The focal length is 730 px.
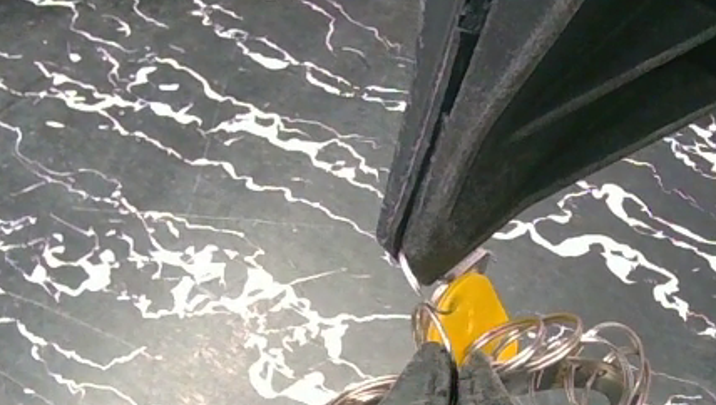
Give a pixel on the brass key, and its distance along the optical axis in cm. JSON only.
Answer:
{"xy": [475, 318], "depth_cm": 14.8}

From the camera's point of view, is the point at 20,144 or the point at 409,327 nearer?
the point at 409,327

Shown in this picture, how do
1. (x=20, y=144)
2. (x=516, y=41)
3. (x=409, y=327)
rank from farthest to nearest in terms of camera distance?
(x=20, y=144) > (x=409, y=327) > (x=516, y=41)

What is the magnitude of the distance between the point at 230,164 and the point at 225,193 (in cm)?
2.1

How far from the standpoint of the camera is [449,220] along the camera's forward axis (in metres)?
0.143

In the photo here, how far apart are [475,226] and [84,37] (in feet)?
1.412

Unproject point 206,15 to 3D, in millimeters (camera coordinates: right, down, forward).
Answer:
(-99, -125, 526)

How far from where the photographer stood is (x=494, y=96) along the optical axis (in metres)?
0.123

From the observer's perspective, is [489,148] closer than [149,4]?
Yes

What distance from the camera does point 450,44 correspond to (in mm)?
129

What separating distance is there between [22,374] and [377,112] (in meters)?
0.242

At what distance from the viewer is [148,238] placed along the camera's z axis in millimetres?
408

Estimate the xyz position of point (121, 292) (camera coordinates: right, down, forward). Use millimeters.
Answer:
(-119, 47, 388)

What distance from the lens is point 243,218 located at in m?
0.415

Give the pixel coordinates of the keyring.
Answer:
(556, 353)

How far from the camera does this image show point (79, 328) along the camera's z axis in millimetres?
374

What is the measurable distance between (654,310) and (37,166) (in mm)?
355

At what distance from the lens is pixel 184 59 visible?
0.498 meters

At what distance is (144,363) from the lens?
36.1cm
